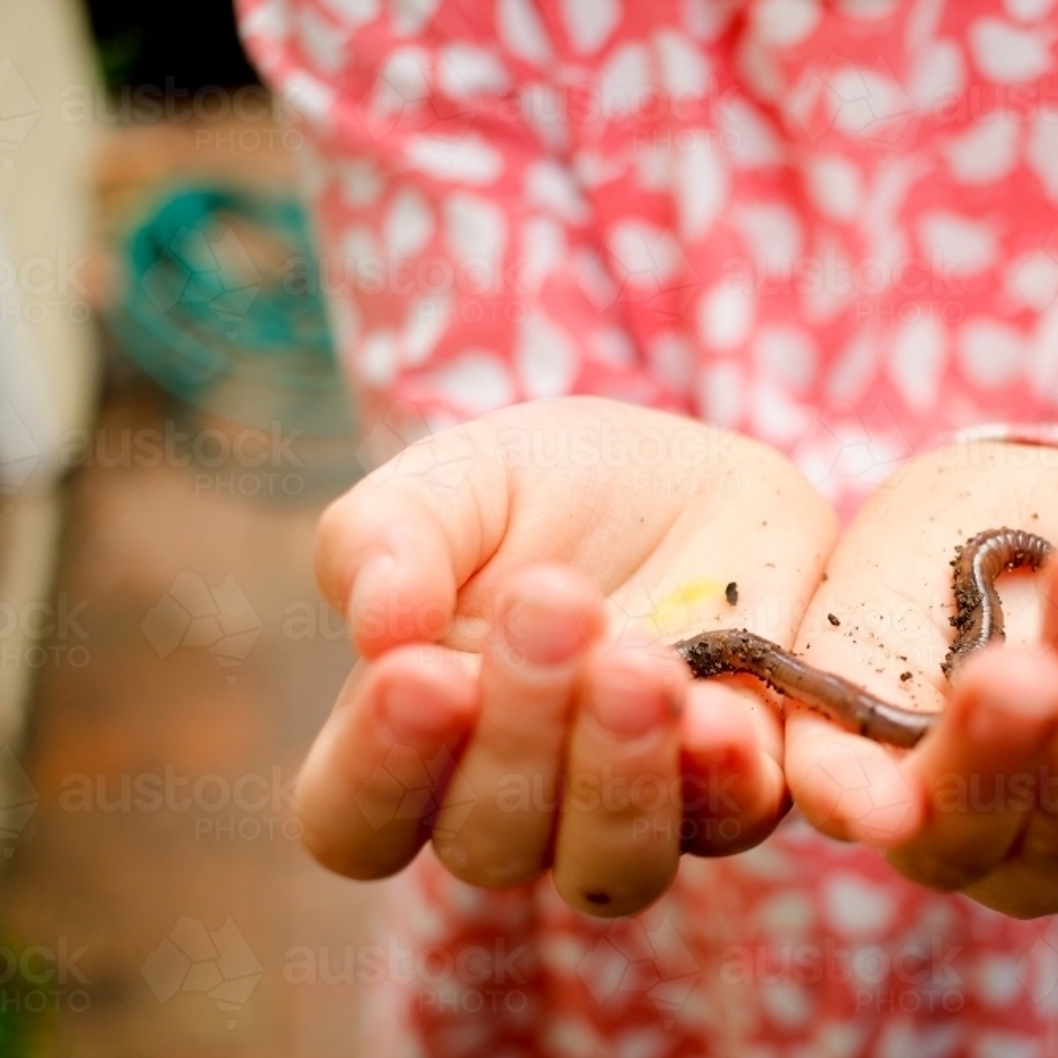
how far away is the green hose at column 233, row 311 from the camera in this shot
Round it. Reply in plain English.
That's 7 ft.
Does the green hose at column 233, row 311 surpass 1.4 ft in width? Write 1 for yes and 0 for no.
0
